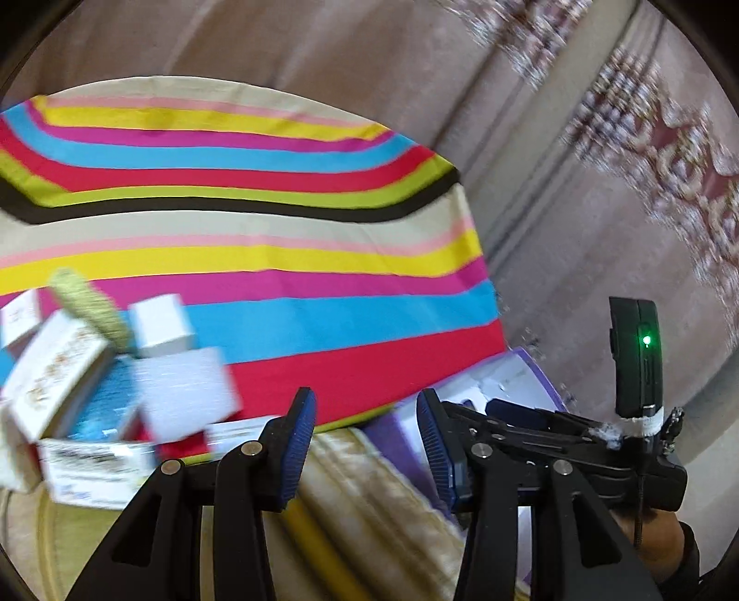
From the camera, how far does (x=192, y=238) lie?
0.893 feet

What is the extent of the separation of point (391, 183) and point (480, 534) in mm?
567

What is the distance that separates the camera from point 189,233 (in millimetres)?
276

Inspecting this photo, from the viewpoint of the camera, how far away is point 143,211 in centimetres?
26.0

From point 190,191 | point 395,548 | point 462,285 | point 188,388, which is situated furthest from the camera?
point 462,285

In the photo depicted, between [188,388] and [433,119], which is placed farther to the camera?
[433,119]

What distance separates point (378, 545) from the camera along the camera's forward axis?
124 mm

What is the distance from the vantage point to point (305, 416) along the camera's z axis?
0.335ft

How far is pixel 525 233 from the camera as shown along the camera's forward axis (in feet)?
2.95

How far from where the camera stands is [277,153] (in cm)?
47.8

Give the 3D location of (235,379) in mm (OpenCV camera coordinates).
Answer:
(-100, 48, 198)

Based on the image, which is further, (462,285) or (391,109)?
(391,109)

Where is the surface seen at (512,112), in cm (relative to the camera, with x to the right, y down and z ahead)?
(37.2, -51.8, 50.7)

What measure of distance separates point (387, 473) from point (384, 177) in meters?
0.52

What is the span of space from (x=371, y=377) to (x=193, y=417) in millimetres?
167

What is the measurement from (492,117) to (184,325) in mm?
750

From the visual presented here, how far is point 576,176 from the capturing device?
69.4 cm

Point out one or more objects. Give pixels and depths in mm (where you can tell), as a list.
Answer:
- green sponge [88,301]
- white cube [160,324]: 148 mm
- beige striped cushion [370,509]: 143 mm
- printed carton [56,375]
- white foam block [185,393]: 139 mm
